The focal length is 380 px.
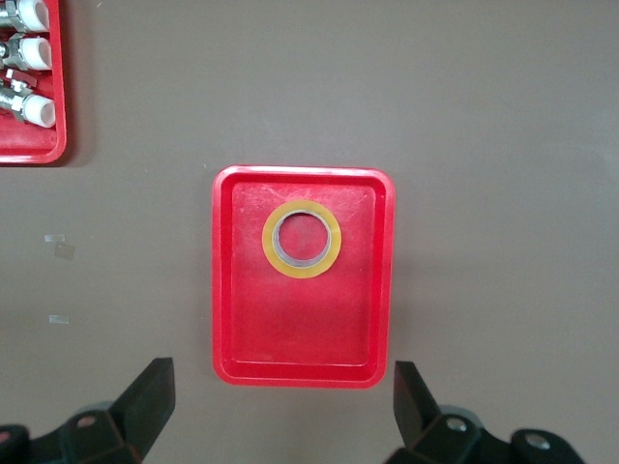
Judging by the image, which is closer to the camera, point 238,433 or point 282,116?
point 282,116

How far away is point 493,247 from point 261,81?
0.435 metres

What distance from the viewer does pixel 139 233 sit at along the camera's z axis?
1.907 ft

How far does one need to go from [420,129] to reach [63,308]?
2.057ft

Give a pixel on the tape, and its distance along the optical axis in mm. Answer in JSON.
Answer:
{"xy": [301, 240], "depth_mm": 578}

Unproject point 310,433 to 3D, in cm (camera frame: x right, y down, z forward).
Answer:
(-0.2, 32.8, 60.9)

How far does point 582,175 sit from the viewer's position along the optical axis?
0.563 meters

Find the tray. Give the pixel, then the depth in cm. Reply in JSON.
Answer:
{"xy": [242, 319], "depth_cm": 59.1}

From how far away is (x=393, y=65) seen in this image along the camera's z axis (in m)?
0.552

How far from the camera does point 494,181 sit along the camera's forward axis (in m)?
0.566

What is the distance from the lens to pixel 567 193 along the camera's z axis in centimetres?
56.6

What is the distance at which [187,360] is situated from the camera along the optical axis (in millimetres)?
600

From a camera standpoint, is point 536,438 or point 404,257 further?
point 404,257

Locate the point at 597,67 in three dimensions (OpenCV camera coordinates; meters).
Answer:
(0.421, -0.246, 0.548)

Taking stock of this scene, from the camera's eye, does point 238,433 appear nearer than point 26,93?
No

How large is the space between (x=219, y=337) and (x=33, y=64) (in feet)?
1.541

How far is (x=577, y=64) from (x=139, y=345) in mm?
798

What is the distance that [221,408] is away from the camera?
607 millimetres

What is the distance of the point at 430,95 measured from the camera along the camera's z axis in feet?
1.821
